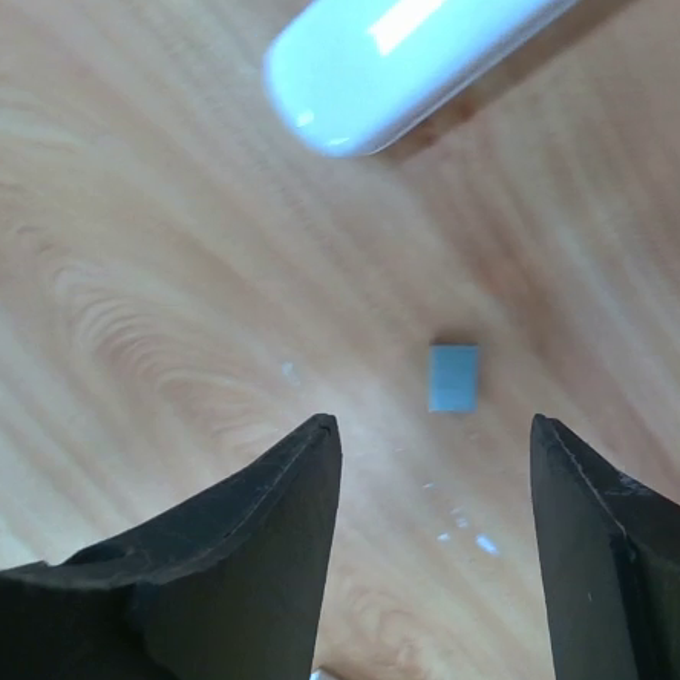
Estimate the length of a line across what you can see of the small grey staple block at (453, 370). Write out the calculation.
Real span: about 1.9 cm
Endpoints: (452, 411), (454, 346)
Apparent span = sqrt((454 - 452)^2 + (411 - 346)^2) = 65 px
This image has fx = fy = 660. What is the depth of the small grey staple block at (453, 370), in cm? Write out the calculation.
Distance = focal length * real span / apparent span = 660 * 1.9 / 65 = 19.3 cm
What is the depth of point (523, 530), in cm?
20.0
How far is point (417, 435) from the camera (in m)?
0.191
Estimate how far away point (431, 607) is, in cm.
20.9
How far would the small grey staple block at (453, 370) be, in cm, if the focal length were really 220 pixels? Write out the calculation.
Distance = focal length * real span / apparent span = 220 * 1.9 / 65 = 6.4 cm
